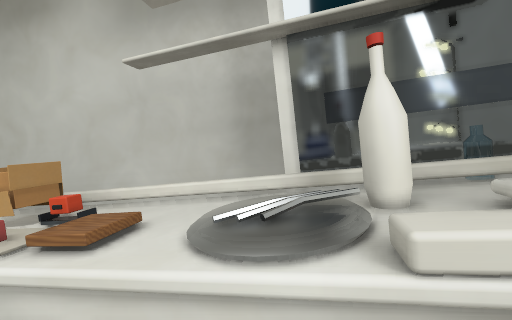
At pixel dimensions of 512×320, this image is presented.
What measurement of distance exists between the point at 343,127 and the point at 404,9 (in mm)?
493

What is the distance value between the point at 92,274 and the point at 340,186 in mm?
775

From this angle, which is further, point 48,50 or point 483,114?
point 48,50

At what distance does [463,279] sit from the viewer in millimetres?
263

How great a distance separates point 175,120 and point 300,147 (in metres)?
1.135

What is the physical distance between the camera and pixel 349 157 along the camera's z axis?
101.6 centimetres

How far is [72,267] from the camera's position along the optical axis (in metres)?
0.409

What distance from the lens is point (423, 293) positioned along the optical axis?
268 mm

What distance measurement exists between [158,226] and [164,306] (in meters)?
0.243

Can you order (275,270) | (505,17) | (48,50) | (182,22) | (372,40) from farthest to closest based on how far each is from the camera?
(48,50) → (182,22) → (505,17) → (372,40) → (275,270)

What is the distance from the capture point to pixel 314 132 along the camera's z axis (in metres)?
1.043

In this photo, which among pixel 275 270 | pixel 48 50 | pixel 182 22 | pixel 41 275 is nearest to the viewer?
pixel 275 270

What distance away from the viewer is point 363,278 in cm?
28.7

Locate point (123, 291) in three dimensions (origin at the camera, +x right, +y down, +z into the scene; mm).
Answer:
(-204, 202, 373)

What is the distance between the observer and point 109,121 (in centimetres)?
197.3

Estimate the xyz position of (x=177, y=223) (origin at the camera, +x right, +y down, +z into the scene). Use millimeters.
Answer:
(-197, 159, 608)

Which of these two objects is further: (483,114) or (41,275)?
(483,114)

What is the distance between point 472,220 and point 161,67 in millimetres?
1971

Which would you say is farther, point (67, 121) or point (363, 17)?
point (67, 121)

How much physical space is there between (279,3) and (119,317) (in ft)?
3.912

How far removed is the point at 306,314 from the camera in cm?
33.3

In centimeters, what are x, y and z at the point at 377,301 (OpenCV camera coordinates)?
(14.1, 16.4, 28.2)

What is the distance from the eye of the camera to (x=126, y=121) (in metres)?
1.933
